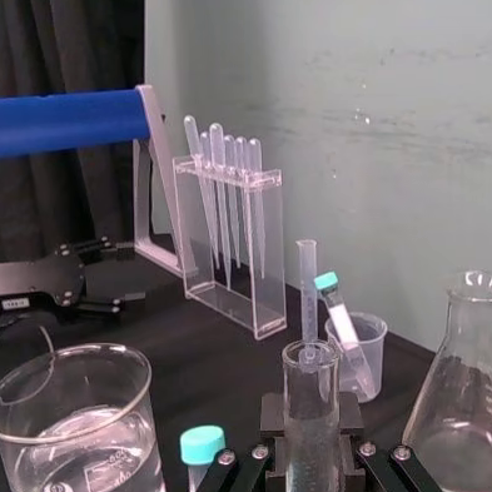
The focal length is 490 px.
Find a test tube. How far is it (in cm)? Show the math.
Location: (309, 383)
Edges: (284, 425), (338, 424)
Size in pixels = √((338 - 284)² + (425 - 424)²) = 54 px
True size ≈ 1.6 cm
Distance from the camera = focal length · true size / size in pixels = 490 · 1.6 / 54 = 14.5 cm
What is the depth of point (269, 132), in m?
1.106
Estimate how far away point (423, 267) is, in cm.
85.4
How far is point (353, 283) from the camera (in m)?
1.004
